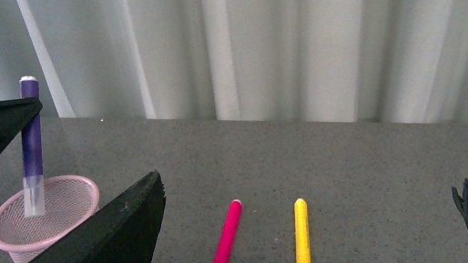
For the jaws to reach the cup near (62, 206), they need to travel 23 centimeters to the left, 20 centimeters down and 19 centimeters forward.
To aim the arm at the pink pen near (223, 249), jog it 7 centimeters to the left and 27 centimeters down.
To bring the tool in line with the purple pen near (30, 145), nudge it left.
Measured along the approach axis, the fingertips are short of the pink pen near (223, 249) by 19 centimeters.
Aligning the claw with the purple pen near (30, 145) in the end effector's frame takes 25 centimeters to the left and 14 centimeters down.
